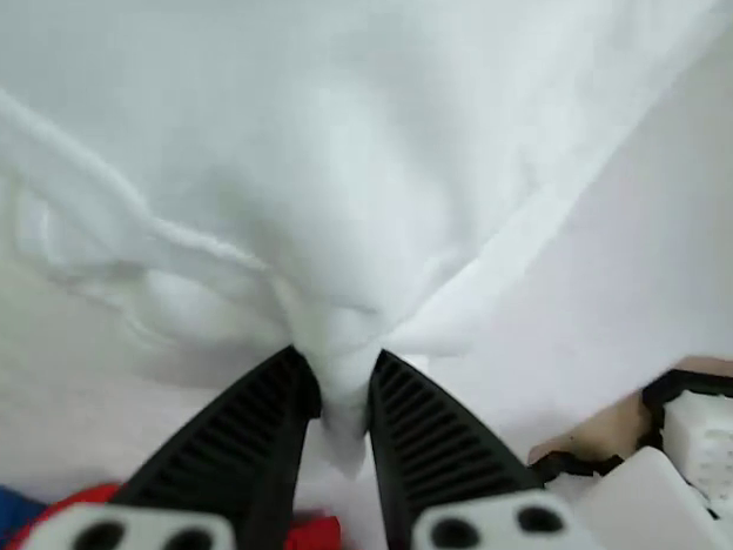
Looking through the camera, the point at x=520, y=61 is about 14.7 cm away.
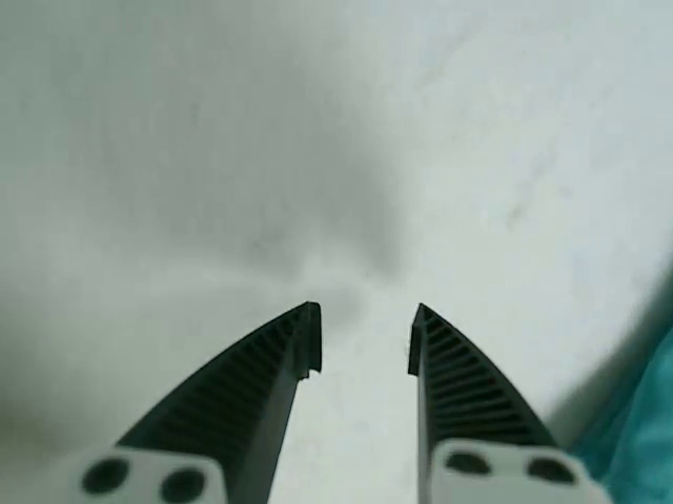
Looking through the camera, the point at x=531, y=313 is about 14.3 cm away.
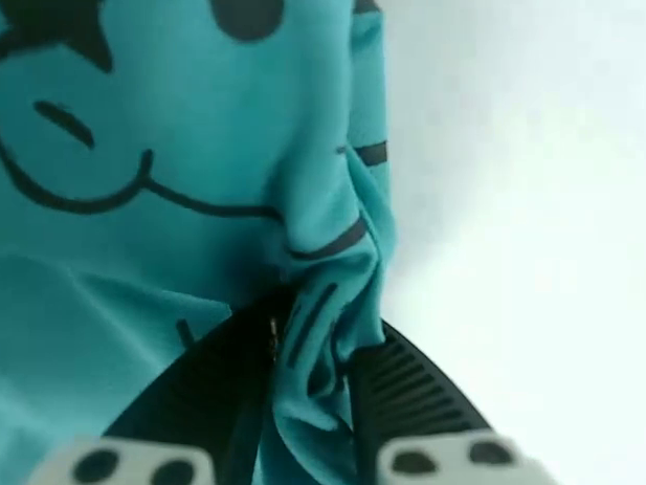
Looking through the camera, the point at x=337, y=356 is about 11.4 cm away.
